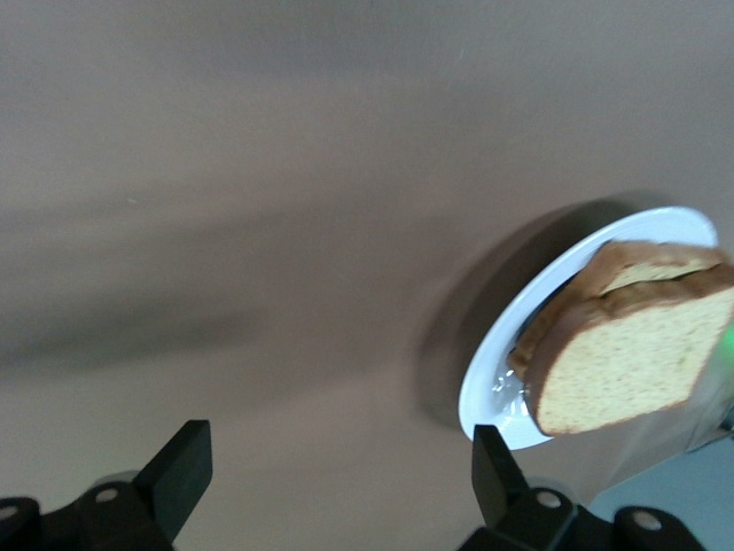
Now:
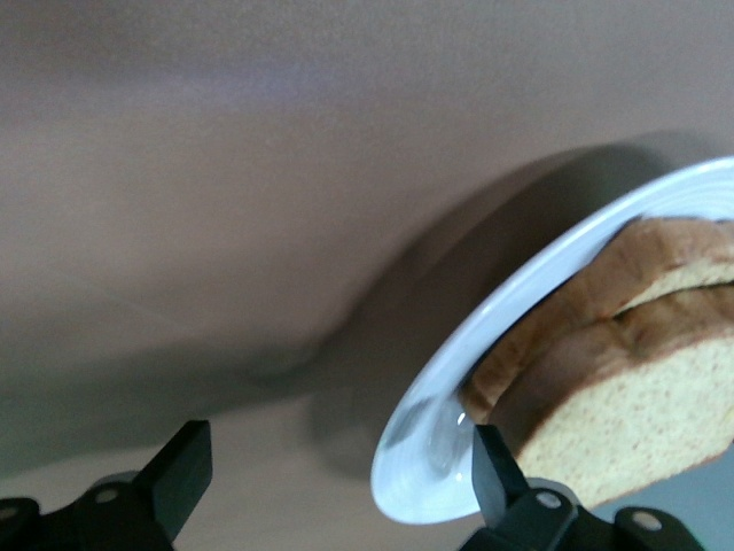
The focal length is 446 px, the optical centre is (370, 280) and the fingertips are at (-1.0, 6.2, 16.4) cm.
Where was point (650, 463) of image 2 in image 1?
[633, 396]
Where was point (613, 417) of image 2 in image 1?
[601, 353]
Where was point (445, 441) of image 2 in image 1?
[499, 388]
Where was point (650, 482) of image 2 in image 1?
[637, 414]
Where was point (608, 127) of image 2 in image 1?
[595, 191]
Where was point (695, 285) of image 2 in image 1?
[648, 279]
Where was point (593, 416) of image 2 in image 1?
[589, 351]
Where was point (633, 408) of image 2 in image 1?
[614, 348]
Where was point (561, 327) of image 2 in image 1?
[570, 304]
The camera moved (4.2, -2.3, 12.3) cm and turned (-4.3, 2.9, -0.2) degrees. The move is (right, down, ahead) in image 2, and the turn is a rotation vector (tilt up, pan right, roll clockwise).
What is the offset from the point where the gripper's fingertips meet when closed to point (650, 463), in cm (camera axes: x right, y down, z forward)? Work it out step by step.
In image 1: (633, 396)
Lens distortion: small
Corrected for the turn = (633, 396) rotated by (4.3, -2.9, 0.2) degrees = (599, 359)
Parallax in y = 359 - 463 = -104 px
Pixels from centre = 359 - 280 = 79 px
Depth = (focal length * move down - pixels from centre * move ahead) / parallax = (446 * (-2.3) - 79 * 12.3) / (-104) = (-1025.8 - 971.7) / (-104) = -1997.5 / (-104) = 19.2 cm
Right of the camera ~ 12.2 cm
Down from the camera ~ 8.0 cm
Offset = (right, down, depth) - fingertips = (12.2, 8.0, 19.2) - (-1.0, 6.2, 16.4) = (13.2, 1.8, 2.8) cm
Would closing now pinch that exact spot? no
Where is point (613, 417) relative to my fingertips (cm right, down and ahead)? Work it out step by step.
In image 1: (601, 353)
Lens distortion: small
Corrected for the turn = (601, 353) rotated by (4.3, -2.9, 0.2) degrees = (571, 318)
Parallax in y = 318 - 417 = -99 px
Pixels from centre = 318 - 280 = 38 px
Depth = (focal length * move down - pixels from centre * move ahead) / parallax = (446 * (-2.3) - 38 * 12.3) / (-99) = (-1025.8 - 467.4) / (-99) = -1493.2 / (-99) = 15.1 cm
Right of the camera = (x - centre x) * depth / focal length = (613 - 370) * 15.1 / 446 = 8.2 cm
Down from the camera = (y - centre y) * depth / focal length = (417 - 280) * 15.1 / 446 = 4.6 cm
Offset = (right, down, depth) - fingertips = (8.2, 4.6, 15.1) - (-1.0, 6.2, 16.4) = (9.2, -1.6, -1.3) cm
Would closing now pinch that exact spot? no
